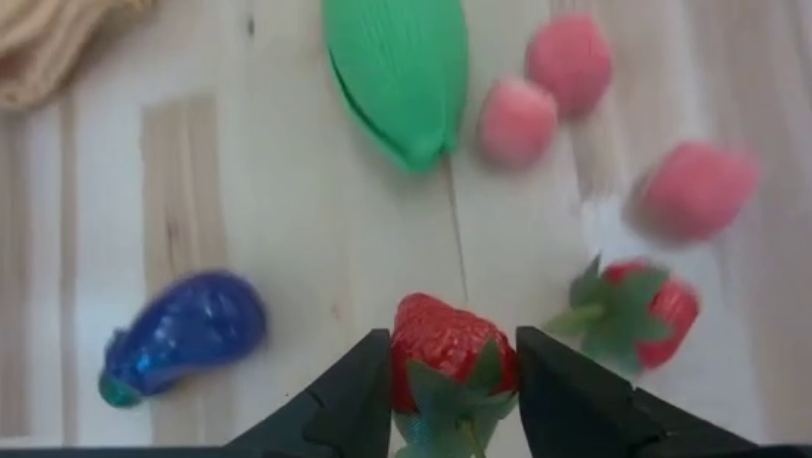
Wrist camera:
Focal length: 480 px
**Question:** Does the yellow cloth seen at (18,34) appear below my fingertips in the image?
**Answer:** No.

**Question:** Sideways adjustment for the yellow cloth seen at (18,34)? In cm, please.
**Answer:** For the fingers to line up with the yellow cloth seen at (18,34), the hand should shift 17.5 cm left.

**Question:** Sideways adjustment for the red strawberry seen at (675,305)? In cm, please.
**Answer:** For the fingers to line up with the red strawberry seen at (675,305), the hand should shift 6.4 cm right.

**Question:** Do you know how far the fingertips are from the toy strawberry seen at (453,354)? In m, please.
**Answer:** The distance from the fingertips to the toy strawberry seen at (453,354) is 0.012 m.

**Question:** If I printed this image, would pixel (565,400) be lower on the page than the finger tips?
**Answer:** Yes.

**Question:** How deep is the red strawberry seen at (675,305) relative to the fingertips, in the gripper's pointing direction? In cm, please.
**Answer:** Along where the gripper points, the separation between its tips and the red strawberry seen at (675,305) is 2.4 cm.

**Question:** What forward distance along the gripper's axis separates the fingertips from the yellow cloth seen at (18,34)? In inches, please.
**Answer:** To be level with the yellow cloth seen at (18,34), the gripper must still advance 4.9 in.

